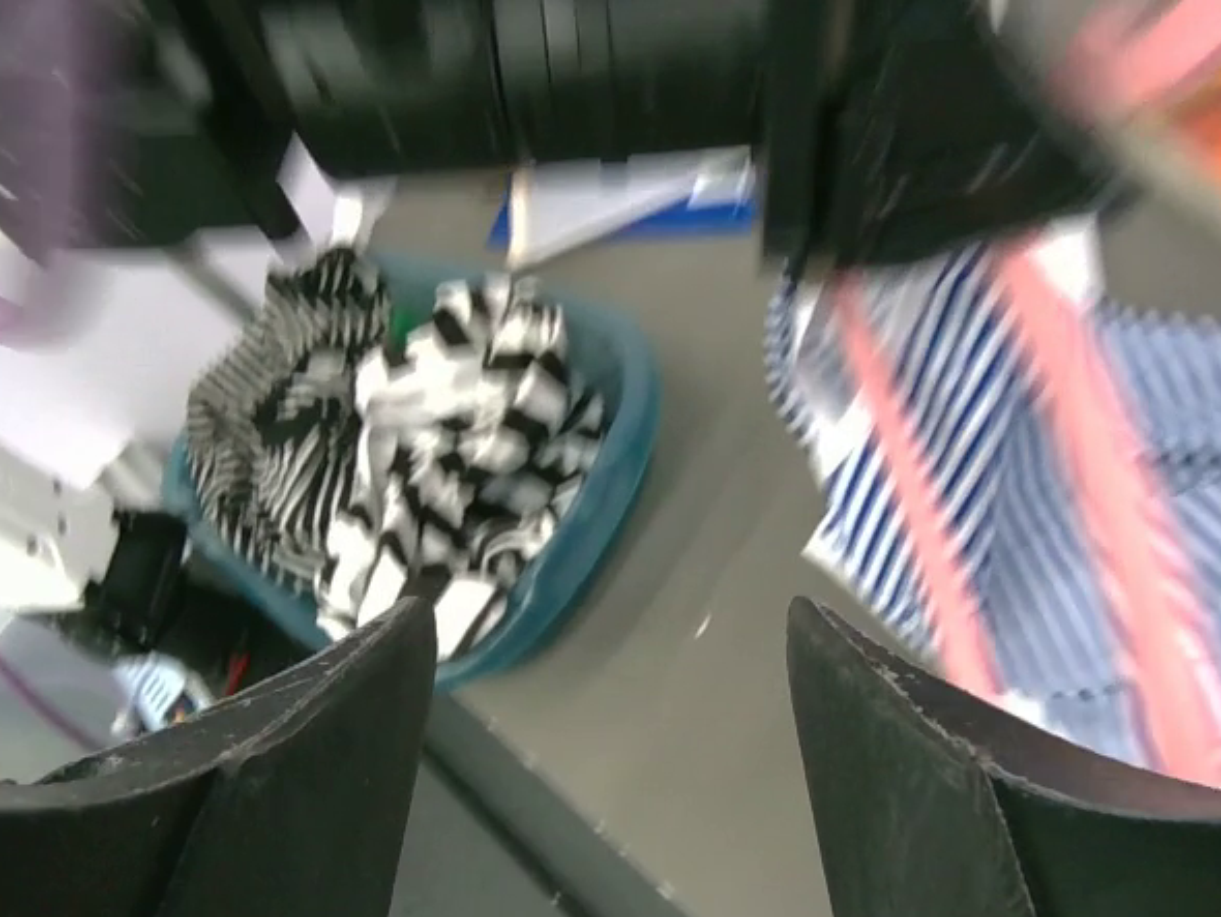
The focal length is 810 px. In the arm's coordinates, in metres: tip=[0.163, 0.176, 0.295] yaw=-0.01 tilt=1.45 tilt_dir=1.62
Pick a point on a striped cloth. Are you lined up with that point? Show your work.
Striped cloth: pixel (1207, 383)
Where the gripper would land, going straight down: (854, 851)
Error right in the image: about 0.195 m
Error up in the image: about 0.185 m
Image right, in the arm's axes = (cos(yaw), sin(yaw)) = (cos(-0.01), sin(-0.01)) = (1.000, -0.010)
Image up, in the arm's axes = (-sin(yaw), cos(yaw)) = (0.010, 1.000)
Move = error right * image right + error up * image up = 0.195 * (1.000, -0.010) + 0.185 * (0.010, 1.000) = (0.197, 0.183) m
New position = tip + move = (0.163, 0.176) + (0.197, 0.183) = (0.360, 0.359) m
Distance to move = sqrt(0.197^2 + 0.183^2) = 0.269 m
Lined up (within 0.02 m)? 0.269 >= 0.02, so no
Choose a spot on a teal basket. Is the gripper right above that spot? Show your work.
Teal basket: pixel (611, 352)
Where the gripper would land, going straight down: (854, 851)
Error right in the image: about -0.090 m
Error up in the image: about 0.264 m
Image right, in the arm's axes = (cos(yaw), sin(yaw)) = (cos(-0.01), sin(-0.01)) = (1.000, -0.010)
Image up, in the arm's axes = (-sin(yaw), cos(yaw)) = (0.010, 1.000)
Move = error right * image right + error up * image up = -0.090 * (1.000, -0.010) + 0.264 * (0.010, 1.000) = (-0.087, 0.265) m
New position = tip + move = (0.163, 0.176) + (-0.087, 0.265) = (0.076, 0.441) m
Distance to move = sqrt((-0.087)^2 + 0.265^2) = 0.279 m
Lined up (within 0.02 m)? 0.279 >= 0.02, so no
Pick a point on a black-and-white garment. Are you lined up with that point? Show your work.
Black-and-white garment: pixel (270, 419)
Where the gripper would land, going straight down: (854, 851)
Error right in the image: about -0.293 m
Error up in the image: about 0.240 m
Image right, in the arm's axes = (cos(yaw), sin(yaw)) = (cos(-0.01), sin(-0.01)) = (1.000, -0.010)
Image up, in the arm's axes = (-sin(yaw), cos(yaw)) = (0.010, 1.000)
Move = error right * image right + error up * image up = -0.293 * (1.000, -0.010) + 0.240 * (0.010, 1.000) = (-0.291, 0.243) m
New position = tip + move = (0.163, 0.176) + (-0.291, 0.243) = (-0.128, 0.419) m
Distance to move = sqrt((-0.291)^2 + 0.243^2) = 0.379 m
Lined up (within 0.02 m)? 0.379 >= 0.02, so no
